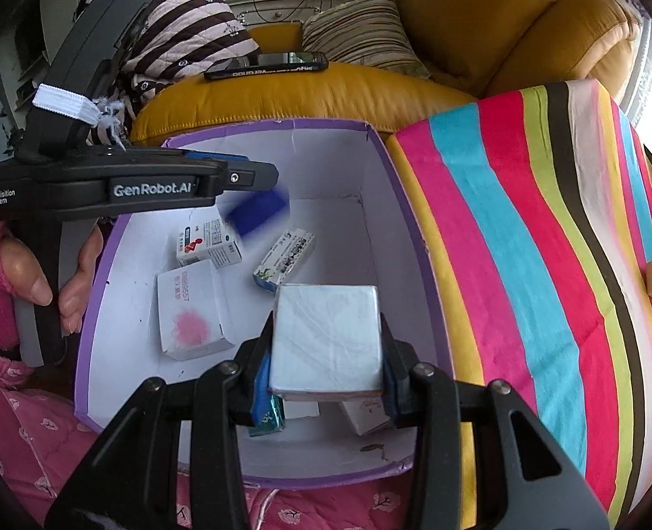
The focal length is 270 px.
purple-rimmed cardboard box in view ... Yes.
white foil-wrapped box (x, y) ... 327,337
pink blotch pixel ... 191,316
